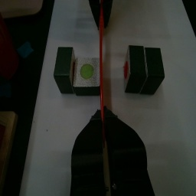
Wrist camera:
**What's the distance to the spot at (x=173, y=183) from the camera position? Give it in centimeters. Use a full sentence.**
The spot at (x=173, y=183) is at a depth of 11.2 cm.

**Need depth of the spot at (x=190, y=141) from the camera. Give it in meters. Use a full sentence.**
The spot at (x=190, y=141) lies at roughly 0.122 m from the camera.

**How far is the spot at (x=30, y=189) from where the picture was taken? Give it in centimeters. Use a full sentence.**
The distance from the camera to the spot at (x=30, y=189) is 11.3 cm.

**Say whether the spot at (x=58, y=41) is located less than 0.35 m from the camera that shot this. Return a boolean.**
True

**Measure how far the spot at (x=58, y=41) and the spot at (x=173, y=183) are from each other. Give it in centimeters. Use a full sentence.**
Between the spot at (x=58, y=41) and the spot at (x=173, y=183), the distance is 18.5 cm.

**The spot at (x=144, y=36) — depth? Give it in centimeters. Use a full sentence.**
From where the picture was taken, the spot at (x=144, y=36) is about 16.6 cm away.

